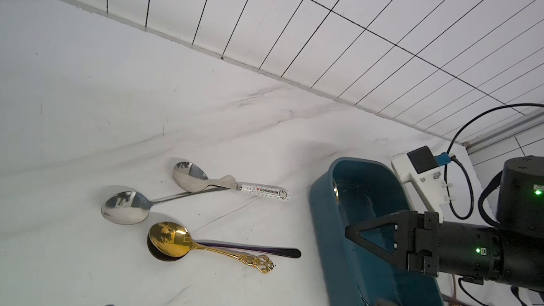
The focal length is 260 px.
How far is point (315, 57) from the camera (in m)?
0.475
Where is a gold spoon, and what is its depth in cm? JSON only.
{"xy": [171, 239], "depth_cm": 27.9}
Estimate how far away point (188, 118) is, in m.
0.376
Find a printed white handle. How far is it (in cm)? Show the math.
Location: (258, 189)
Endpoints: (236, 184), (290, 195)
Apparent span = √((290 − 236)² + (195 − 184)²) = 55 px
Actual span ≈ 8.2 cm
Depth = focal length × actual span / apparent span = 260 × 8.2 / 55 = 38.8 cm
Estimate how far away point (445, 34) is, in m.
0.457
